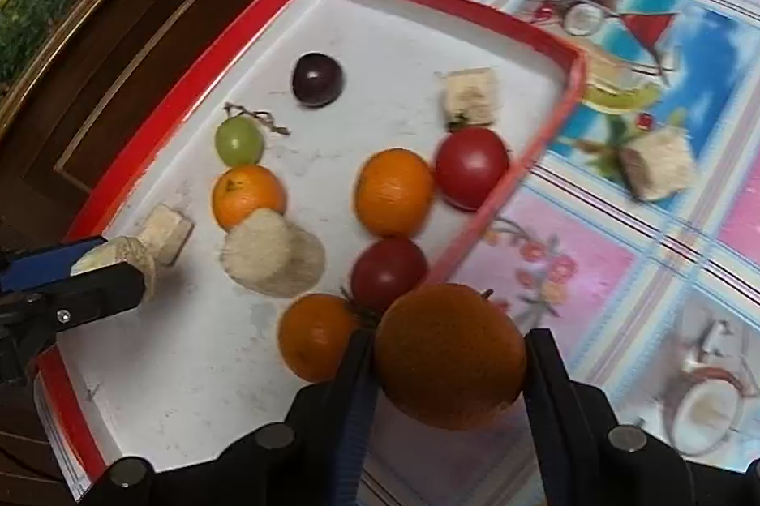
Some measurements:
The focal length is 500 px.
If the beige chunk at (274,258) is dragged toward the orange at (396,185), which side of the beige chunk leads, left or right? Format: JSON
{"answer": "right"}
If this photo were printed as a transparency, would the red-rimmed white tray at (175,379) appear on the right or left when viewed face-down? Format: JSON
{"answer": "right"}
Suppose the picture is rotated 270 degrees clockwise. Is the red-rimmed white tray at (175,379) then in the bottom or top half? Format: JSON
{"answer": "bottom"}
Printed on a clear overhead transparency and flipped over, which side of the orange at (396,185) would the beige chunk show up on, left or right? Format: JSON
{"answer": "right"}
